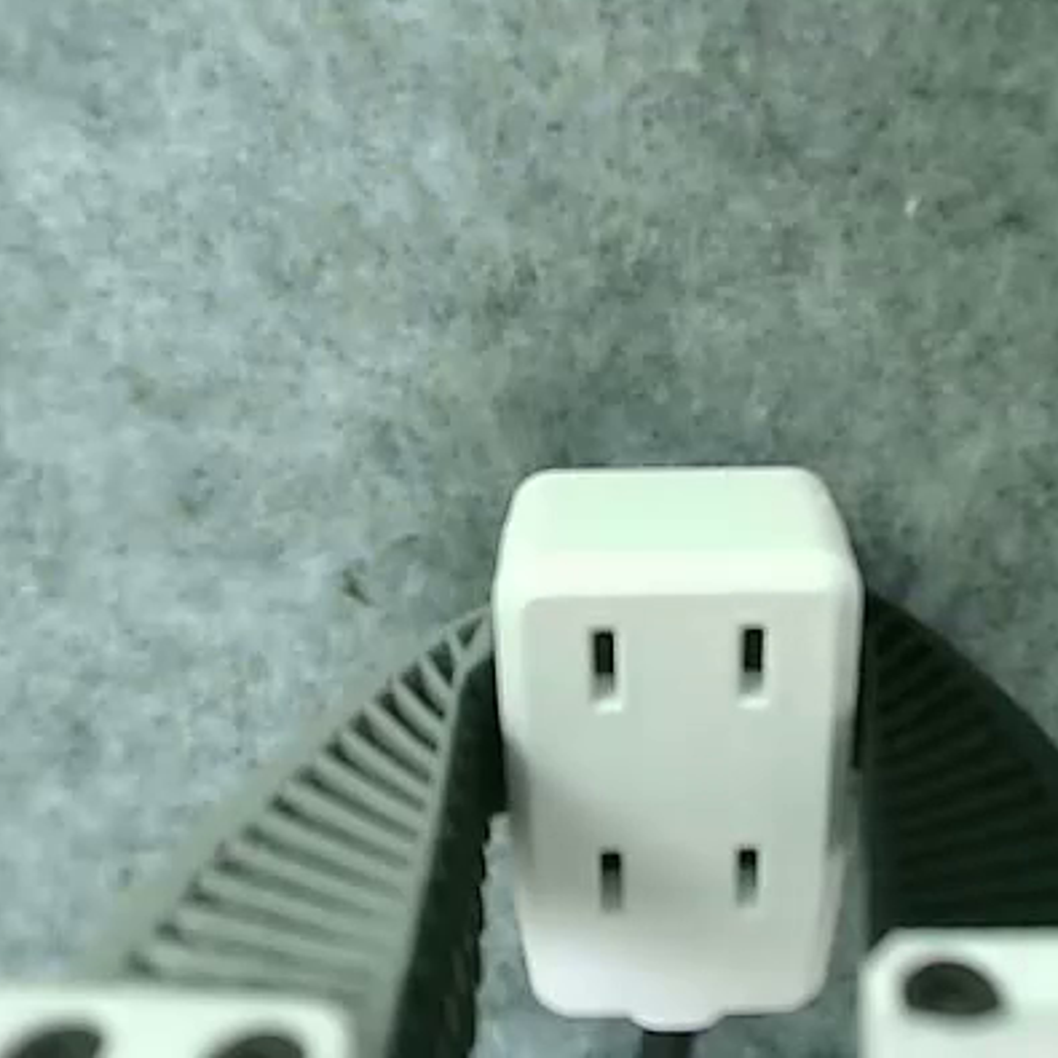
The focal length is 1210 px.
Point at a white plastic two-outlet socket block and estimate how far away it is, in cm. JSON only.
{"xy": [676, 603], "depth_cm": 9.6}
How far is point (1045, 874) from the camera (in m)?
0.083
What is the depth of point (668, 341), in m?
0.120
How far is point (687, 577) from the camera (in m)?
0.096
